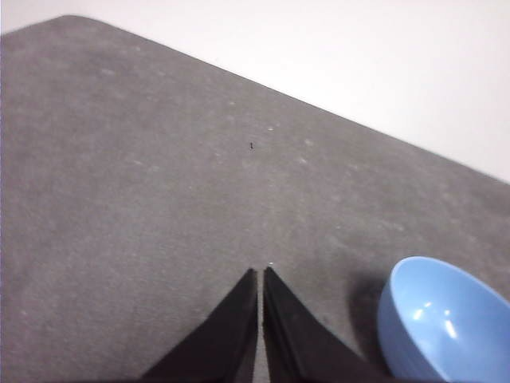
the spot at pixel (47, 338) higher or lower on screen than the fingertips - Lower.
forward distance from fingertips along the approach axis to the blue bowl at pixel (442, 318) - 15 cm.
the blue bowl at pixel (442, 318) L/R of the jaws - Right.
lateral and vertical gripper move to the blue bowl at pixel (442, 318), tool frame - 15 cm right and 14 cm down.
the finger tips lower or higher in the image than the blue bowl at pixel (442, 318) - Higher.
